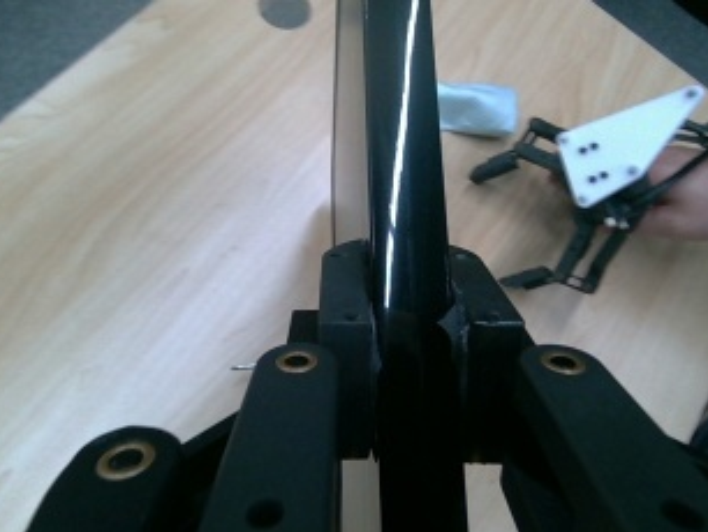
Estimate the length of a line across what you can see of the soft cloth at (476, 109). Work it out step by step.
True size ≈ 4.1 cm
Endpoints: (476, 132), (478, 84)
Size in the image = √((478 - 476)² + (132 - 84)²) = 48 px
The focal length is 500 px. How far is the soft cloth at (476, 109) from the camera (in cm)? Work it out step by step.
Depth = focal length · true size / size in the image = 500 · 4.1 / 48 = 42.7 cm
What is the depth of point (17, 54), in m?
1.098
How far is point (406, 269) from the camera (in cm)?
9.0
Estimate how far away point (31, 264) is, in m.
0.366
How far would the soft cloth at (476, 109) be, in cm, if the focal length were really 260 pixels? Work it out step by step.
Depth = focal length · true size / size in the image = 260 · 4.1 / 48 = 22.2 cm
